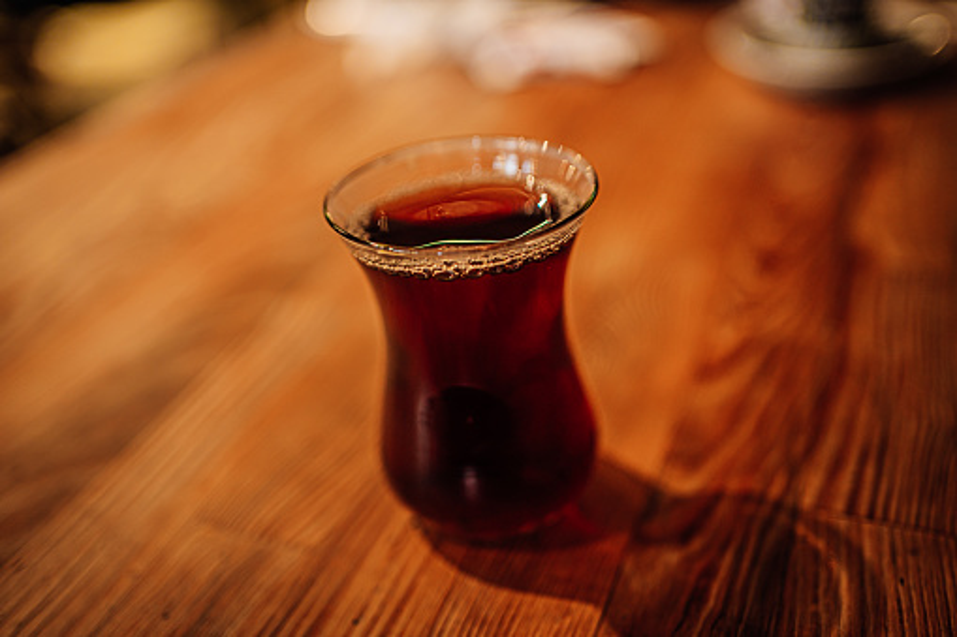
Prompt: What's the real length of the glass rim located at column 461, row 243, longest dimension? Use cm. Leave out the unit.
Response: 5.8

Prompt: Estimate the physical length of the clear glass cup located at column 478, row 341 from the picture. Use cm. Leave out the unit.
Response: 9.2

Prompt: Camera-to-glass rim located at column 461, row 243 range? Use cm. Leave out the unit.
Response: 27.9

